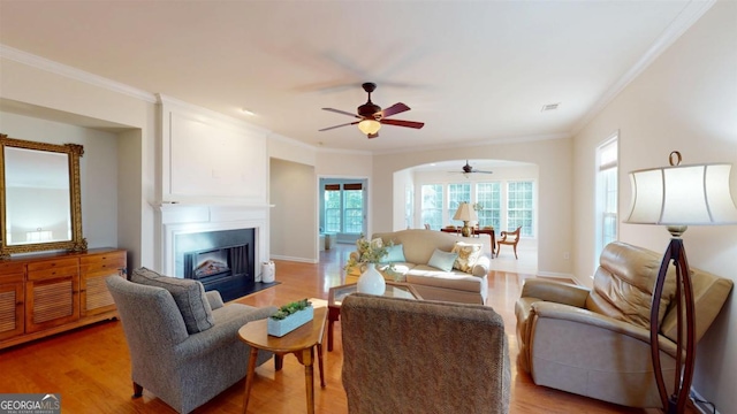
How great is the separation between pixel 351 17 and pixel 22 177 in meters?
3.72

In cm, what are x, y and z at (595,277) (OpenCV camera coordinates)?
(208, 65, 269)

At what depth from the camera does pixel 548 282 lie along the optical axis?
2846 mm

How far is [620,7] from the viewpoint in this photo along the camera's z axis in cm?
197

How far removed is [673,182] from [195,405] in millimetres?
3018

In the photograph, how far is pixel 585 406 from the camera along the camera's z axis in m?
1.99

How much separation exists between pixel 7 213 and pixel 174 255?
1.51 metres

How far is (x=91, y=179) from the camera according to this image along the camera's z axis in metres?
3.60

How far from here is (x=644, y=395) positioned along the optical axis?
1.84 metres

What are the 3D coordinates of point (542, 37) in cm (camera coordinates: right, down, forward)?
(137, -133, 232)

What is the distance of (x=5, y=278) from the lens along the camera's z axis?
8.71ft

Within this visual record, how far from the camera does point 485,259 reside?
4.17 metres

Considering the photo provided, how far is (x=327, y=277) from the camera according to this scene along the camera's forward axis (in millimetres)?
5438

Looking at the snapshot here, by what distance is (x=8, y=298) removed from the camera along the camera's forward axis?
105 inches

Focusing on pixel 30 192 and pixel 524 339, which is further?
pixel 30 192

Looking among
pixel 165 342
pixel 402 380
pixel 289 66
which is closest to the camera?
pixel 402 380

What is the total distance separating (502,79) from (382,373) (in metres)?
3.05

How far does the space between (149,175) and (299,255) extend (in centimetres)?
377

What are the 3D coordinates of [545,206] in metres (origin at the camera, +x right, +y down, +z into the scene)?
(3.33, -0.01, 5.56)

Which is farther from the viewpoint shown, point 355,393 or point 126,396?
point 126,396

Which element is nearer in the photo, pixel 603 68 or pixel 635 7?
pixel 635 7

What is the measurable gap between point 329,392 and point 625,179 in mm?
3571

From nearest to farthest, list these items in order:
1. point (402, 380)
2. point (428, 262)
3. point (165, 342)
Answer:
point (402, 380) → point (165, 342) → point (428, 262)
